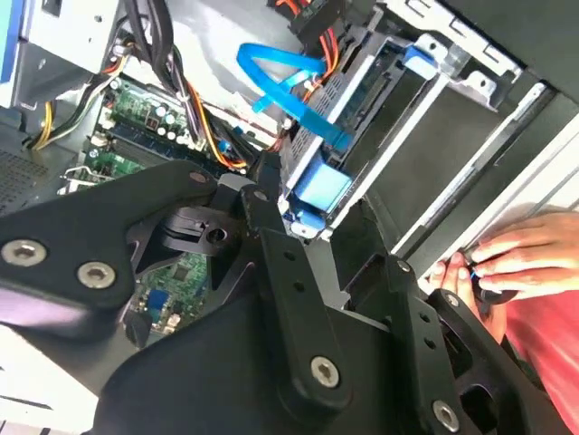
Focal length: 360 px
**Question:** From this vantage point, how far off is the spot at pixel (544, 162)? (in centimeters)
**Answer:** Approximately 39.7 centimeters.

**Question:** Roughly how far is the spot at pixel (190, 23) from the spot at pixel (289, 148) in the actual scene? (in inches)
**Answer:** Roughly 5.7 inches in a straight line.

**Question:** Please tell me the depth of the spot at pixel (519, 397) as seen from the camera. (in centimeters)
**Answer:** Its depth is about 8.5 centimeters.

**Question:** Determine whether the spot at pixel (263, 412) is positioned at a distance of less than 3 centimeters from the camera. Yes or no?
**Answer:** no

